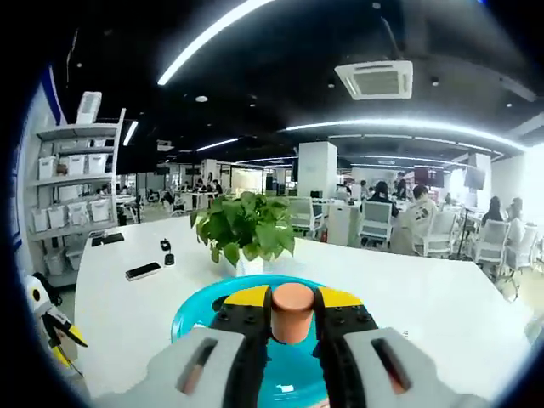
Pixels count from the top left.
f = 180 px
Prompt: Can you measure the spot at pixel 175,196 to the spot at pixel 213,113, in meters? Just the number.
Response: 3.53

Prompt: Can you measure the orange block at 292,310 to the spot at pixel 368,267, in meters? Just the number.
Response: 0.71

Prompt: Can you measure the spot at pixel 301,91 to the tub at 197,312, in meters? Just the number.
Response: 3.09

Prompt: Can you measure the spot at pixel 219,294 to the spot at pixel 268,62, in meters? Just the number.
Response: 2.54

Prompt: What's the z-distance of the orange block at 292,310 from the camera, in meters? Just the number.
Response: 0.09

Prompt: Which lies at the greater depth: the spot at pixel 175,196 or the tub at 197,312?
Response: spot at pixel 175,196

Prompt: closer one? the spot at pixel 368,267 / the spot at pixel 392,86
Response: spot at pixel 368,267

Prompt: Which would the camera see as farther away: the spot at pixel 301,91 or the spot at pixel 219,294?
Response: spot at pixel 301,91

